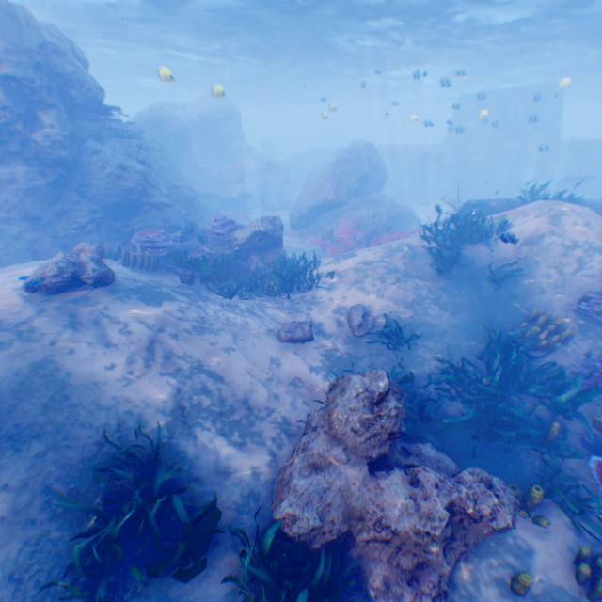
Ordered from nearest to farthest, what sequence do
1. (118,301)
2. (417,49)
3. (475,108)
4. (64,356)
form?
1. (64,356)
2. (118,301)
3. (417,49)
4. (475,108)

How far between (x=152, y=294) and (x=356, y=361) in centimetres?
601

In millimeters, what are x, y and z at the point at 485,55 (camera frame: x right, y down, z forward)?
(15793, -20937, 25719)

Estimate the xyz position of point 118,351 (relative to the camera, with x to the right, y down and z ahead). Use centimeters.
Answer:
(-382, 105, 629)

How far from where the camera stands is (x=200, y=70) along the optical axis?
31.5 metres

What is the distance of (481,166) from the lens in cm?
3025

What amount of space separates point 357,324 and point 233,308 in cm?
403

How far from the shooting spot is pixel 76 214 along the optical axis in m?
12.3

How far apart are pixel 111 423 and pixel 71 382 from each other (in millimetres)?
1125

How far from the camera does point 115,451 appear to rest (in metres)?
4.95

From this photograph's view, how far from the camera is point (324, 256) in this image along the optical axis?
1664cm

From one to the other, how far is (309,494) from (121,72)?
44.8 meters

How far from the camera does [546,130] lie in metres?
28.9

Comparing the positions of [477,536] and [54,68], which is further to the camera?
[54,68]

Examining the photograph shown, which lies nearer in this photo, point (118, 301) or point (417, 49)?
point (118, 301)

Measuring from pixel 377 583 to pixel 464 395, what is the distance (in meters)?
4.46

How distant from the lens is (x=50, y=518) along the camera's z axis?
4.15 metres

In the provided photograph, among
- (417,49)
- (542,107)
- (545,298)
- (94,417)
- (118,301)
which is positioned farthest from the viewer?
(542,107)

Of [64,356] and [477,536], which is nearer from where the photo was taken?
[477,536]

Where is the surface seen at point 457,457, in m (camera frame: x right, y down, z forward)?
(3.13, 3.13, 6.02)

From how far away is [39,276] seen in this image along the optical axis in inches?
286

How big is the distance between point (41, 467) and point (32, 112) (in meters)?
12.3

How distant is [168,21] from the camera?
63.6 feet
